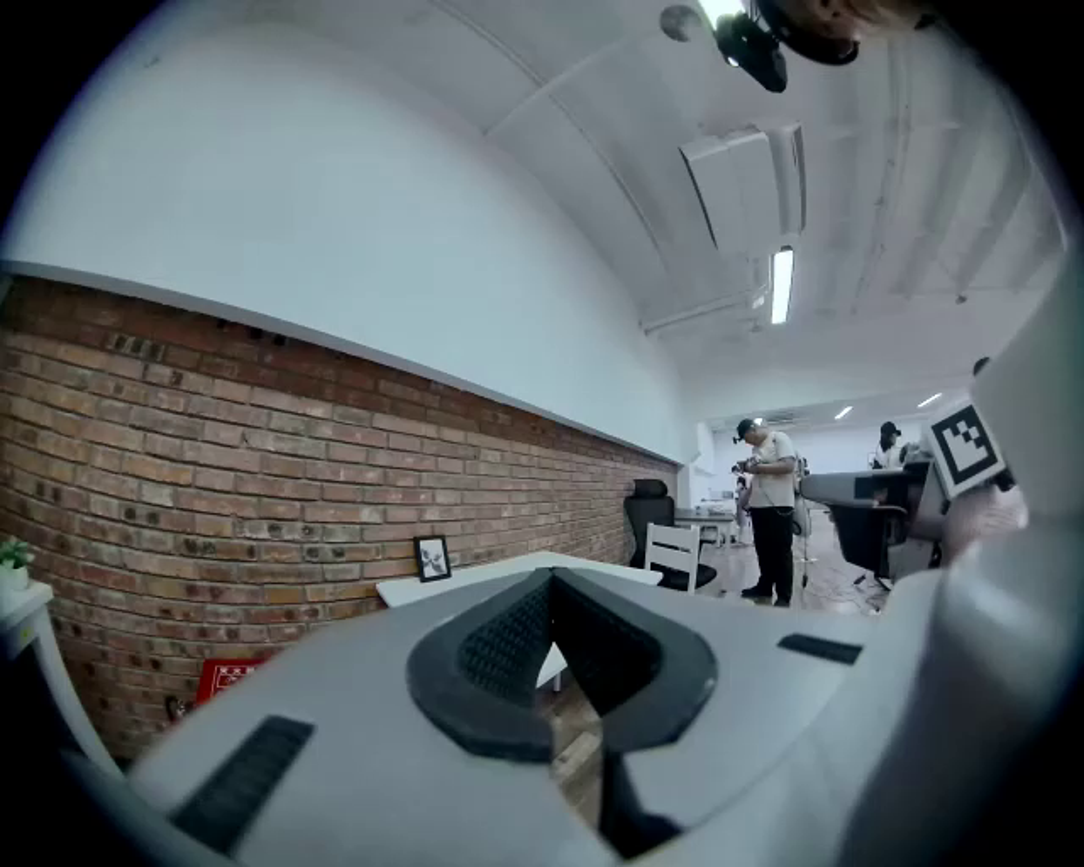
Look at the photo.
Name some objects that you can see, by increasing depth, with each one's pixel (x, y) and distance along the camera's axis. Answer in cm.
1. white chair: [678, 549]; 163.7 cm
2. black office chair: [649, 502]; 200.3 cm

